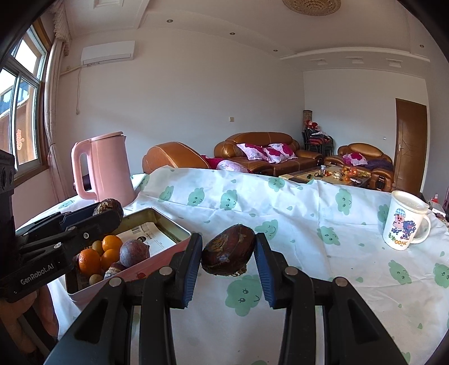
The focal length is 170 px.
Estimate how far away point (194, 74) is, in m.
2.270
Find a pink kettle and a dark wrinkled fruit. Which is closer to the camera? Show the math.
Pink kettle: at (108, 166), depth ≈ 38.9 cm
Dark wrinkled fruit: at (226, 255), depth ≈ 10.1 cm
Comparison: 10.1 < 38.9
Answer: dark wrinkled fruit
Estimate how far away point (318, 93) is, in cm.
353.3
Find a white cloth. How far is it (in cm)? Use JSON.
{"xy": [295, 216], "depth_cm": 35.8}
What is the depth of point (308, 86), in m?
3.699
